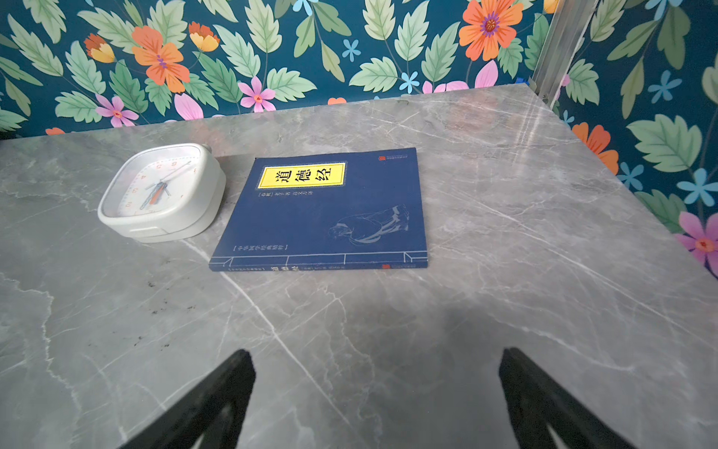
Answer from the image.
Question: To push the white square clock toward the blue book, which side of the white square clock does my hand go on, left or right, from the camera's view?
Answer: left

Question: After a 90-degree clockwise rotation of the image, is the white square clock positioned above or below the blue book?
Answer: above

